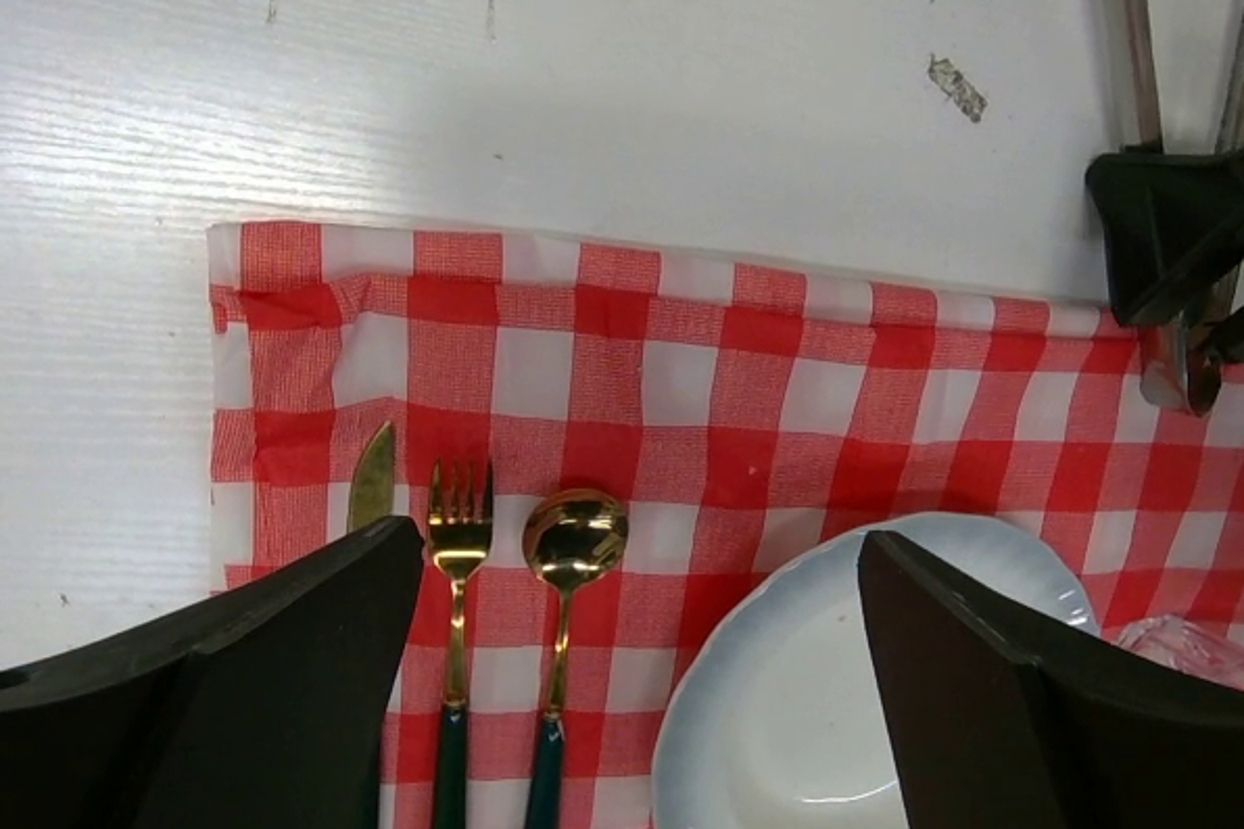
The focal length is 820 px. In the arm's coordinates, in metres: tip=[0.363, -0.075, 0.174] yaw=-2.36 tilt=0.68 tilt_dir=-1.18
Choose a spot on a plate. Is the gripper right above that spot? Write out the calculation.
Plate: at (781, 825)
Where the gripper would land: (529, 389)
Offset right in the image ≈ 0.103 m
Offset up in the image ≈ -0.202 m
Image right, in the arm's axes = (cos(yaw), sin(yaw)) = (cos(-2.36), sin(-2.36)) = (-0.710, -0.704)
Image up, in the arm's axes = (-sin(yaw), cos(yaw)) = (0.704, -0.710)
Move = offset right × image right + offset up × image up = 0.103 × (-0.710, -0.704) + (-0.202) × (0.704, -0.710) = (-0.215, 0.071) m
Target = tip + move = (0.363, -0.075) + (-0.215, 0.071) = (0.148, -0.004) m
Length of the move = √((-0.215)² + 0.071²) = 0.226 m
Lined up (within 0.02 m)? 0.226 ≥ 0.02, so no
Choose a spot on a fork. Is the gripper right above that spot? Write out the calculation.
Fork: at (462, 523)
Where the gripper would land: (529, 389)
Offset right in the image ≈ -0.026 m
Offset up in the image ≈ -0.049 m
Image right, in the arm's axes = (cos(yaw), sin(yaw)) = (cos(-2.36), sin(-2.36)) = (-0.710, -0.704)
Image up, in the arm's axes = (-sin(yaw), cos(yaw)) = (0.704, -0.710)
Move = offset right × image right + offset up × image up = -0.026 × (-0.710, -0.704) + (-0.049) × (0.704, -0.710) = (-0.016, 0.053) m
Target = tip + move = (0.363, -0.075) + (-0.016, 0.053) = (0.347, -0.022) m
Length of the move = √((-0.016)² + 0.053²) = 0.055 m
Lined up (within 0.02 m)? 0.055 ≥ 0.02, so no
